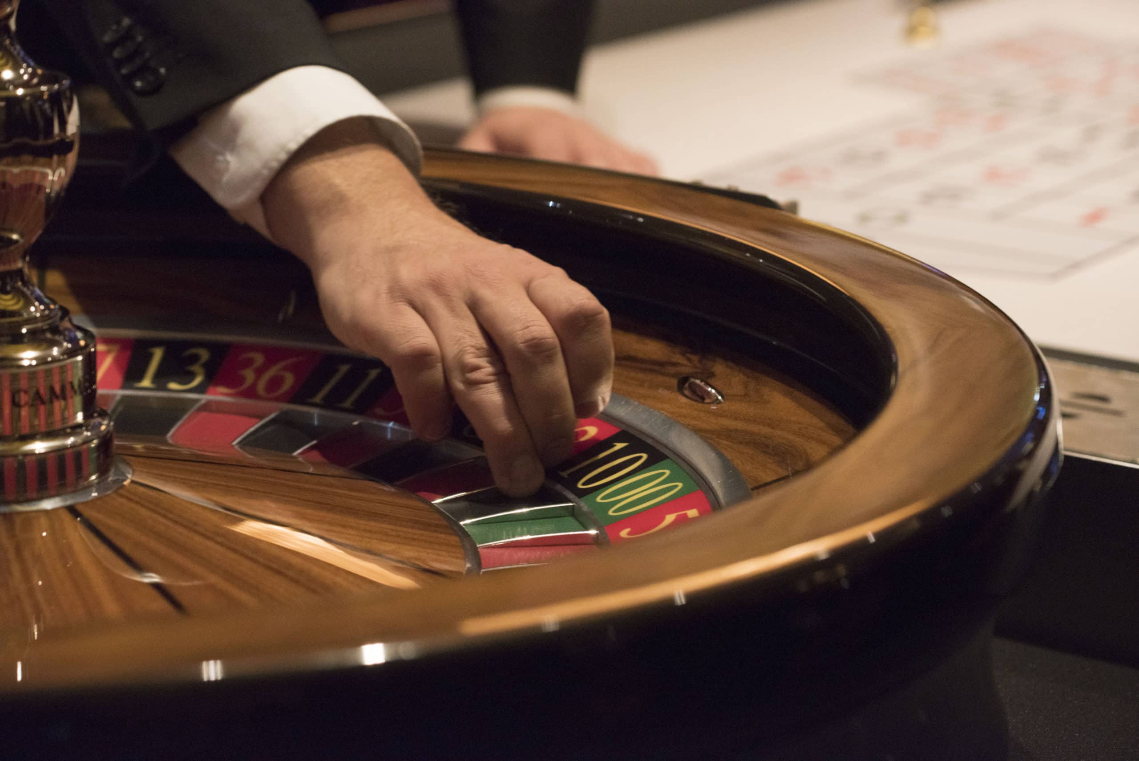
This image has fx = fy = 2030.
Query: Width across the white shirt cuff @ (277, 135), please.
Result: 9.2 cm, roughly.
